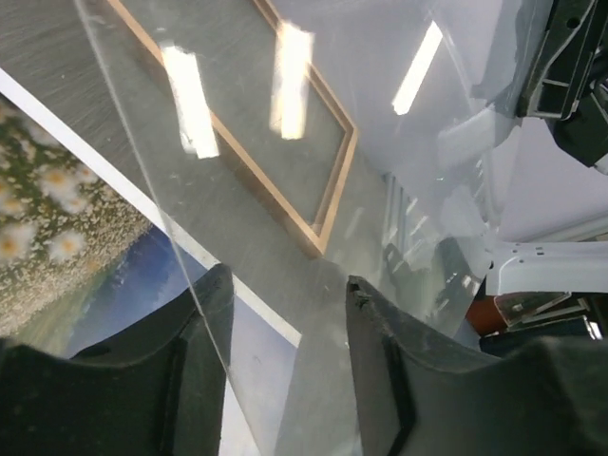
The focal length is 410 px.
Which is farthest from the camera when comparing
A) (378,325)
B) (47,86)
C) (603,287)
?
(603,287)

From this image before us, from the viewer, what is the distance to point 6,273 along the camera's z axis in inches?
9.26

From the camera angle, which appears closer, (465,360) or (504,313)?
(465,360)

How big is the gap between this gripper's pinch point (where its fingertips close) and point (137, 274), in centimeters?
19.5

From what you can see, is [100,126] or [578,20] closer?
[578,20]

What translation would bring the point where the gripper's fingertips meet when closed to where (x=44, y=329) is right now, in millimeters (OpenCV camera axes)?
(-150, 41, 90)

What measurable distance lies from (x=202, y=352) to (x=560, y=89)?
1.073 ft

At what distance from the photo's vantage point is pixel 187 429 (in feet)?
0.273

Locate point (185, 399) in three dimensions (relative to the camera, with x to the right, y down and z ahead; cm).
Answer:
(-2.4, 3.4, 8.1)

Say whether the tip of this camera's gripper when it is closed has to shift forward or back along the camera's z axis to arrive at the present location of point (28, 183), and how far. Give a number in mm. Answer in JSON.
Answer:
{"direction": "forward", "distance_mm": 114}

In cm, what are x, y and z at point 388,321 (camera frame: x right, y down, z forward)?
(1.9, 2.2, 9.4)

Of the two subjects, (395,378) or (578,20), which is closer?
(395,378)

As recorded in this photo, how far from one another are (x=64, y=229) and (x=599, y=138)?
0.475 m

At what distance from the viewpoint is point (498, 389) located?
4.4cm

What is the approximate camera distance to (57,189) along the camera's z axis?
0.278m

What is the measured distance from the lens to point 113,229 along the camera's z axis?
30.0 centimetres

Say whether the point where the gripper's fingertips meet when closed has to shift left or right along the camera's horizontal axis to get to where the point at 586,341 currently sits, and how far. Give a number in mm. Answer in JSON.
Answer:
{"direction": "right", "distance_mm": 29}

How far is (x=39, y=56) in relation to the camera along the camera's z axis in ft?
1.013

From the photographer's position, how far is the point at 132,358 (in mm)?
67

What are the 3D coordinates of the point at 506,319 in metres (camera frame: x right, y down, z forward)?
(0.423, 0.192, 0.853)

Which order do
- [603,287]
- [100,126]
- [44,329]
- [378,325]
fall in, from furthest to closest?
[603,287] > [100,126] > [44,329] > [378,325]

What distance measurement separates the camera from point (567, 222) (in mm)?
833

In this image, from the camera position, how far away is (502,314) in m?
0.849

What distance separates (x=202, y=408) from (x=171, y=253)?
255 millimetres

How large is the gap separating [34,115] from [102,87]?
0.075m

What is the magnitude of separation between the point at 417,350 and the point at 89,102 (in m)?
0.343

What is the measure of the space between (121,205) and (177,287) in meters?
0.077
